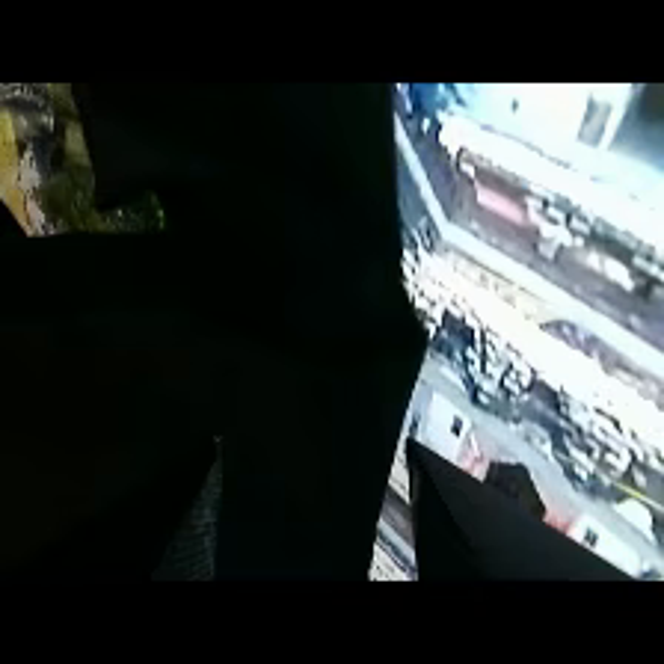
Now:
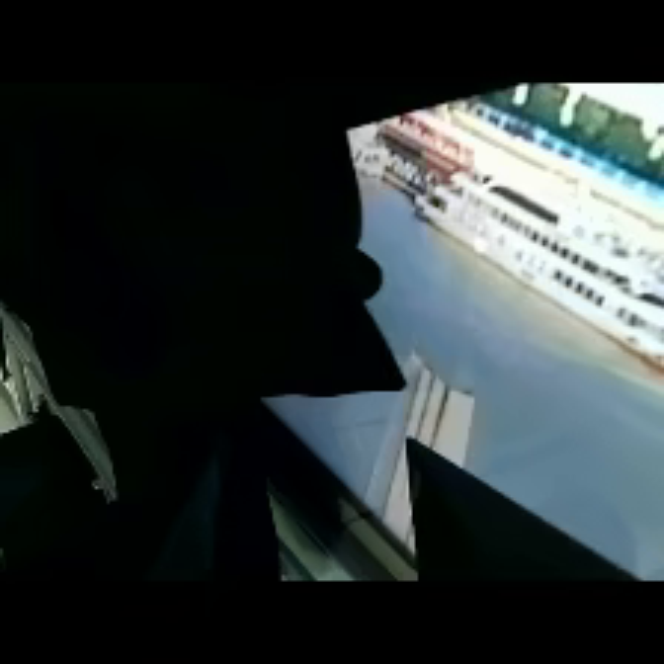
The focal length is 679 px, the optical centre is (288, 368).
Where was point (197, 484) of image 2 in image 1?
on the gripper
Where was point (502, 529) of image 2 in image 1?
on the gripper
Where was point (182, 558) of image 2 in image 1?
on the gripper
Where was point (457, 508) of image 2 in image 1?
on the gripper
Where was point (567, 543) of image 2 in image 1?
on the gripper
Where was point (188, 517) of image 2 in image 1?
on the gripper
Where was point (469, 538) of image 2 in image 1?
on the gripper
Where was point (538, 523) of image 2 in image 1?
on the gripper
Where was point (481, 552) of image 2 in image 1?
on the gripper
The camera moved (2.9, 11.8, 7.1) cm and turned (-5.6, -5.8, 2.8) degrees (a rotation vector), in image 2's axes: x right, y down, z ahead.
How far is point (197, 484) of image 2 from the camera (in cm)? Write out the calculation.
Same point in image 1: it moves with the camera, so can't triangulate
Depth by eye ≈ 13.7 cm
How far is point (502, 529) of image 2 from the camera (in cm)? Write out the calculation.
Same point in image 1: it moves with the camera, so can't triangulate
Depth by eye ≈ 11.8 cm
